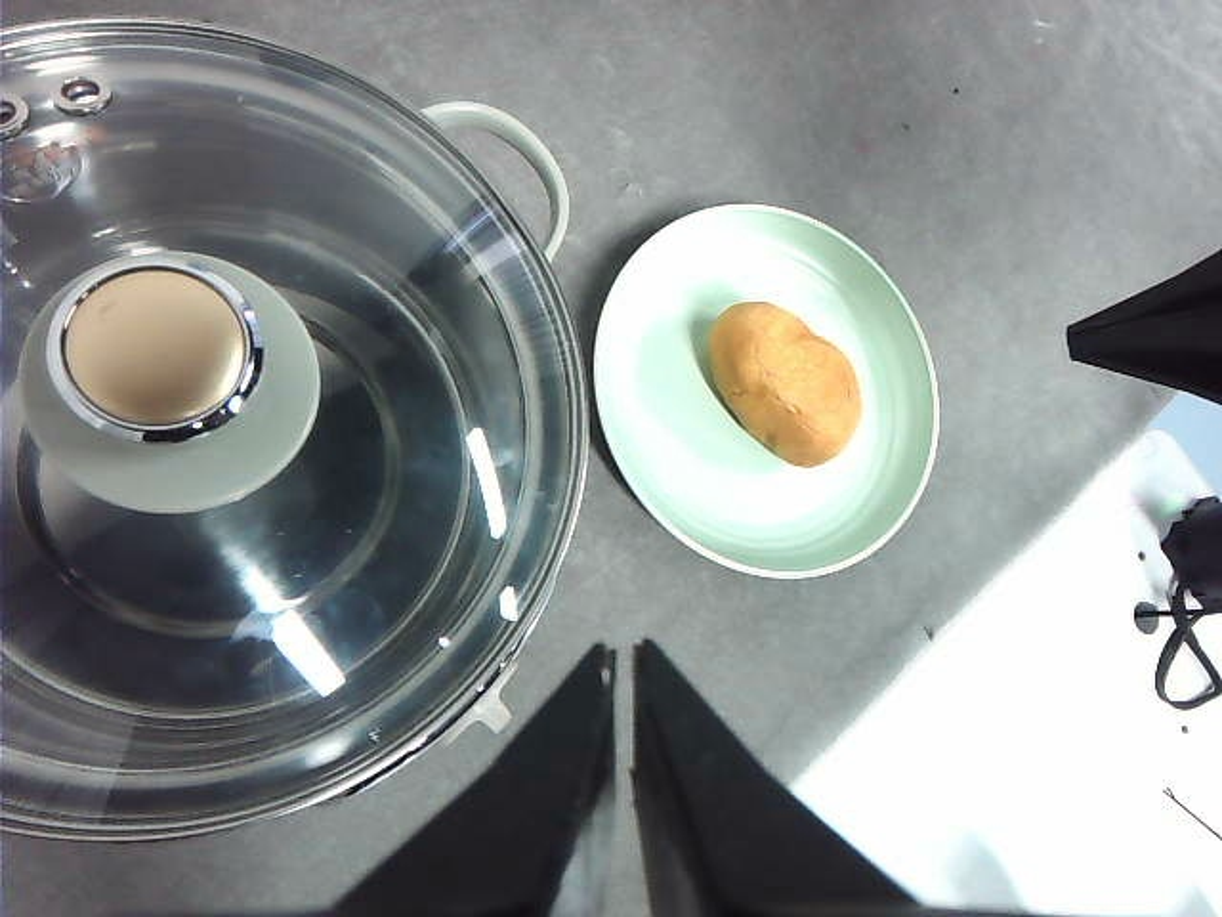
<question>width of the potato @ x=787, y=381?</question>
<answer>6.1 cm</answer>
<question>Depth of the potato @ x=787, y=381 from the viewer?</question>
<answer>44.4 cm</answer>
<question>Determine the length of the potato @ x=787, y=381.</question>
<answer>9.2 cm</answer>
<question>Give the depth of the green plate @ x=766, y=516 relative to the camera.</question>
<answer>47.1 cm</answer>
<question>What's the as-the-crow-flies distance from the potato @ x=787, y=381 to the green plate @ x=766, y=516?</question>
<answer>7.7 cm</answer>
